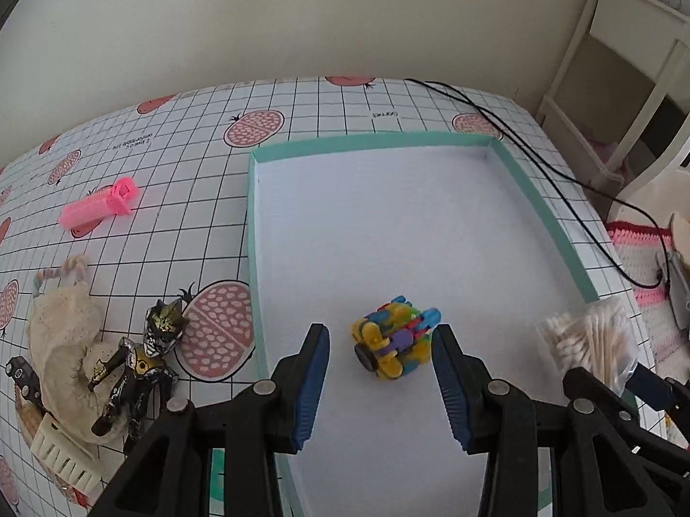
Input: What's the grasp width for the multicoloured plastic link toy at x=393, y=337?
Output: 48 mm
